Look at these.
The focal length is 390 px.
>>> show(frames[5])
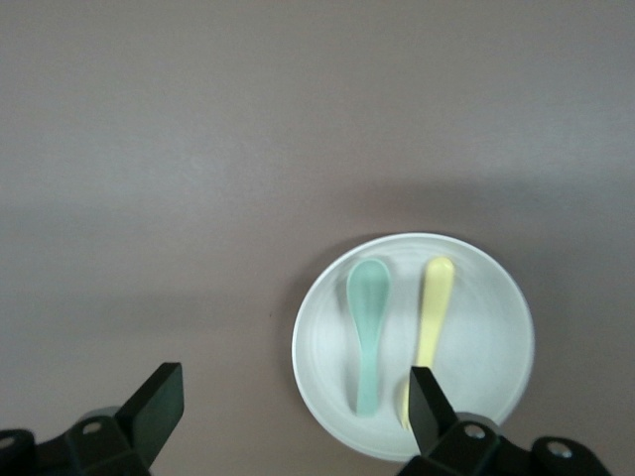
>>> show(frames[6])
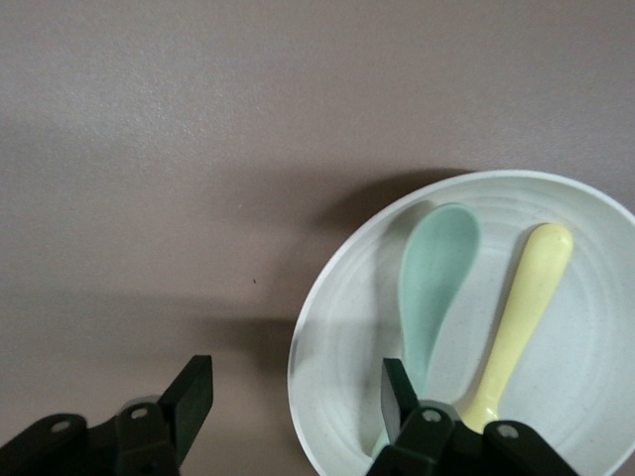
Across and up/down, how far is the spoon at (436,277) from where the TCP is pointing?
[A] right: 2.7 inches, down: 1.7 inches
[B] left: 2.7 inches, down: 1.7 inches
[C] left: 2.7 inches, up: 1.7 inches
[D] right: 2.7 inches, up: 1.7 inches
[D]

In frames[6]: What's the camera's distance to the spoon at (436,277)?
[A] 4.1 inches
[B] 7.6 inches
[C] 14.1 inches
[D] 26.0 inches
[B]

